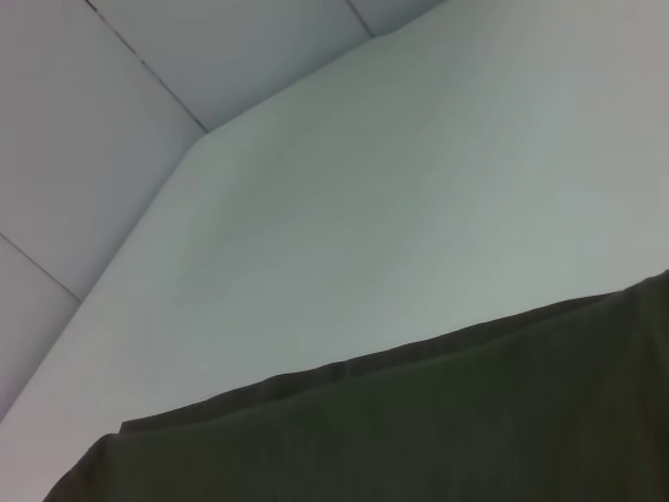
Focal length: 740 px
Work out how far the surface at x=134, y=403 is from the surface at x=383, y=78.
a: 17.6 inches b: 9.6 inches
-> a
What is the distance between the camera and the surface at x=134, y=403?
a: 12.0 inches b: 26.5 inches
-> b
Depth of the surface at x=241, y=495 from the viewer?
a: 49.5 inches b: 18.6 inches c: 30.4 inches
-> b
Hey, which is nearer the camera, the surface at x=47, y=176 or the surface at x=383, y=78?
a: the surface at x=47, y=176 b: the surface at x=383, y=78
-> b
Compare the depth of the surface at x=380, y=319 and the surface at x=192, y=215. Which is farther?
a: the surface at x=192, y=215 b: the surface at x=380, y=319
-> a
